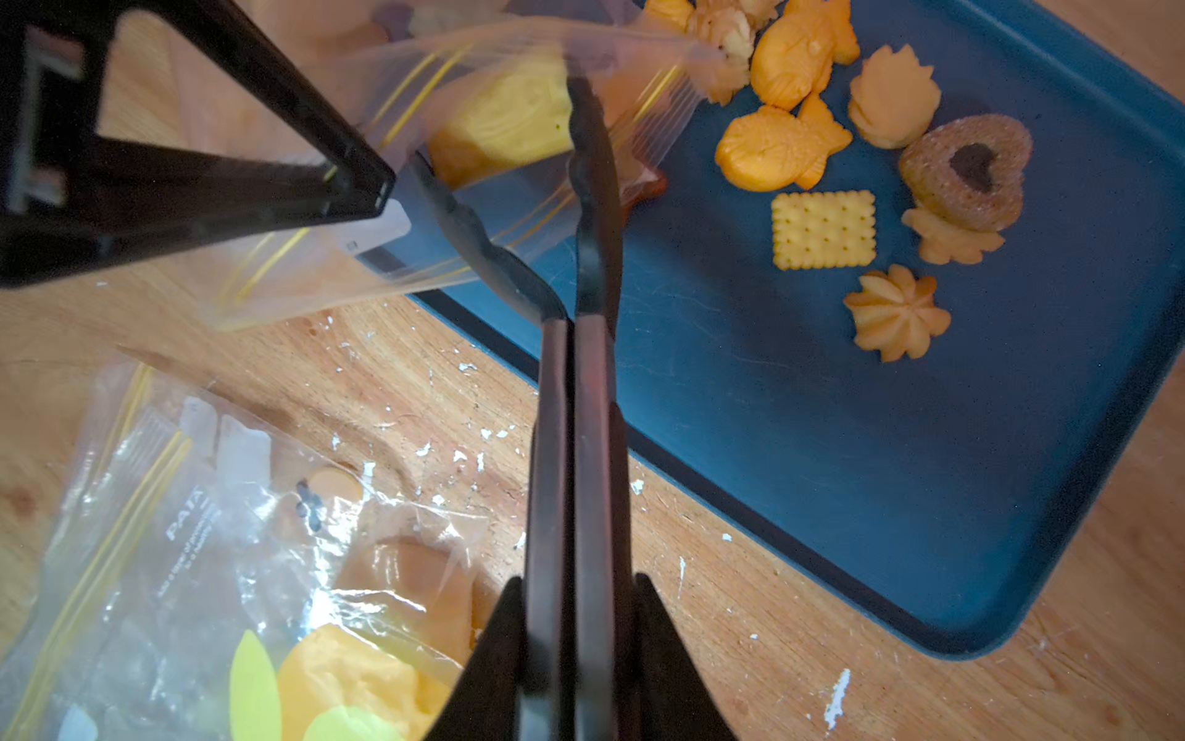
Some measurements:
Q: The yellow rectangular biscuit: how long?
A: My estimate is 4.8 cm.
